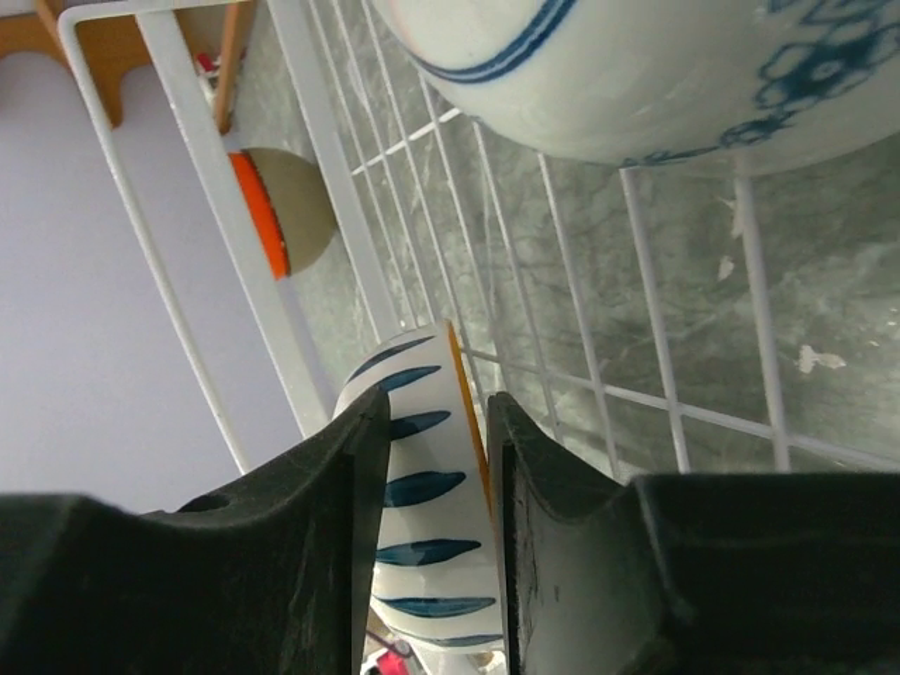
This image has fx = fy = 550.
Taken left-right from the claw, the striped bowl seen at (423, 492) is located 7 millimetres left.
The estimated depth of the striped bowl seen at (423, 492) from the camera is 150 millimetres.
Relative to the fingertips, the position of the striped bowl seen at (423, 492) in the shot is lower.
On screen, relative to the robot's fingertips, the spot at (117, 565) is lower.
